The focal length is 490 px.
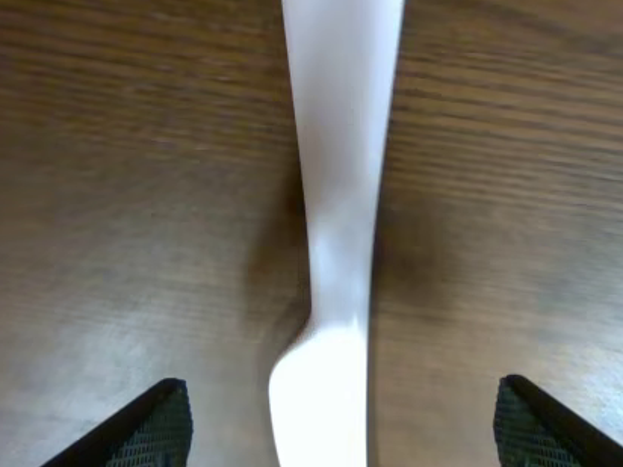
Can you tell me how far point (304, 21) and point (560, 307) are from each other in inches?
3.06

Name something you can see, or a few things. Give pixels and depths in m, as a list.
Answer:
- knife (344,183): 0.095 m

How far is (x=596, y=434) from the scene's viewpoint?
0.218ft

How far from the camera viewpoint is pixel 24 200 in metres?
0.109

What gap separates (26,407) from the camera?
13.0 centimetres

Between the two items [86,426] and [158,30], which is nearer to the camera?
[158,30]

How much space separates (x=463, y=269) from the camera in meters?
0.102

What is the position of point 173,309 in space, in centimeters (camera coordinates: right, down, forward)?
(-3.1, 1.7, 11.4)

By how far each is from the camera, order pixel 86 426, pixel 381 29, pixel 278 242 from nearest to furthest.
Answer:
pixel 381 29 < pixel 278 242 < pixel 86 426

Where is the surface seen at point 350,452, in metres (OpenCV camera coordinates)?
(0.009, 0.053, 0.118)

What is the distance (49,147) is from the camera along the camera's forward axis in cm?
10.3

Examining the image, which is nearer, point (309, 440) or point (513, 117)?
point (513, 117)

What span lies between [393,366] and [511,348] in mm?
27

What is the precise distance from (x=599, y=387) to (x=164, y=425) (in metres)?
0.094

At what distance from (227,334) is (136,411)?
0.036m

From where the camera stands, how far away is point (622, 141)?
0.290 feet

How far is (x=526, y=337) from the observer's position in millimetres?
106

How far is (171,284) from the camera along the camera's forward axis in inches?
4.40
